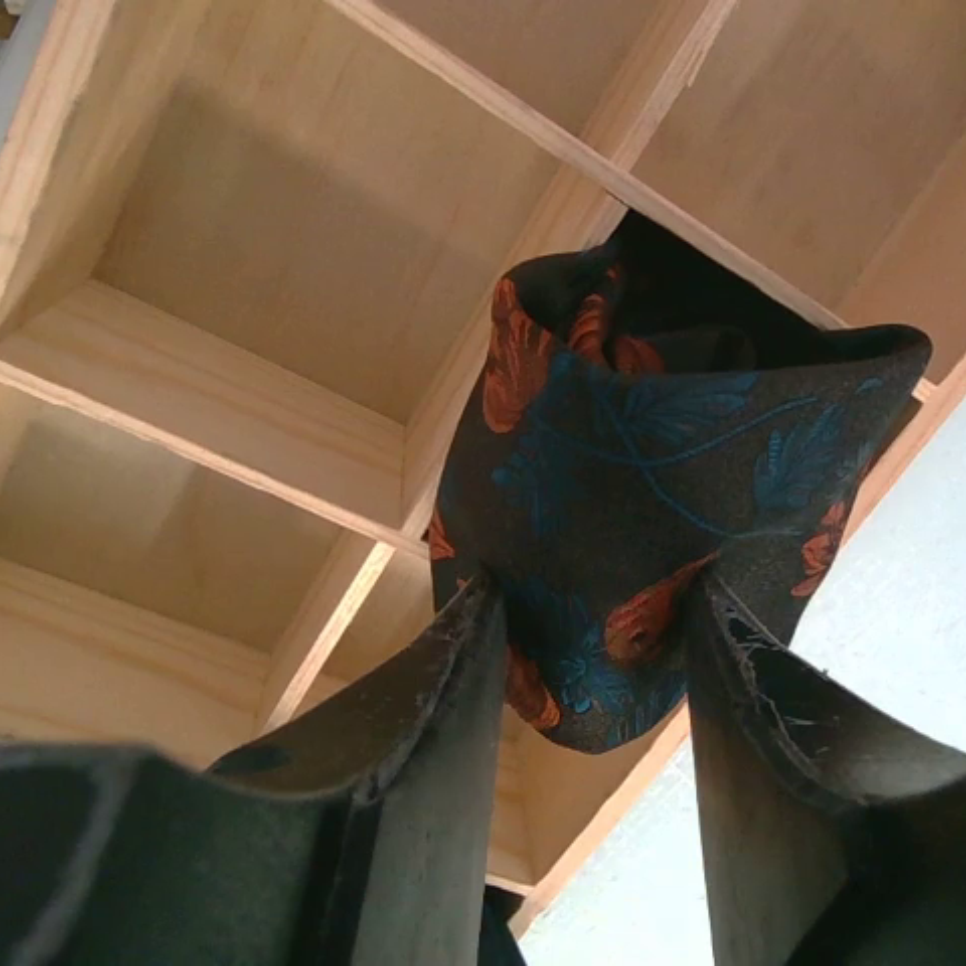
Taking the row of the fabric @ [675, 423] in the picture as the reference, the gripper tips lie below it.
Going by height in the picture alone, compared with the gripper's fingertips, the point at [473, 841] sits lower.
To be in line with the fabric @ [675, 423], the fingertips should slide 0.4 inches right.
